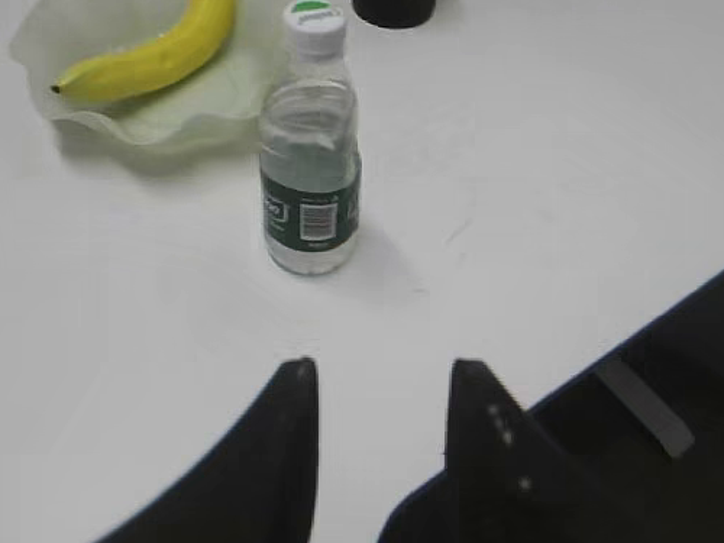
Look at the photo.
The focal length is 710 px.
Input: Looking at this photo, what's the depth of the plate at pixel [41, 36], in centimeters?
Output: It's about 51.8 cm away.
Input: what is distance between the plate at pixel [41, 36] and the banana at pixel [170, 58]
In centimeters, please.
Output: About 9.2 cm.
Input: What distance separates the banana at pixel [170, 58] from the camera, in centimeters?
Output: It's 53.4 cm away.
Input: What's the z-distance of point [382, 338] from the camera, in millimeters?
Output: The depth is 423 mm.
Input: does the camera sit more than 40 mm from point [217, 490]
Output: yes
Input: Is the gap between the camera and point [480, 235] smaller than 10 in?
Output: no
